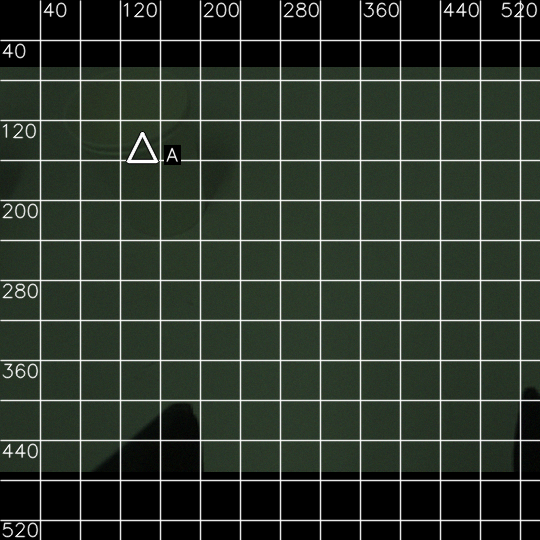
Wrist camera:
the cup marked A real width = 6.3 cm.
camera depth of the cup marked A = 36.3 cm.
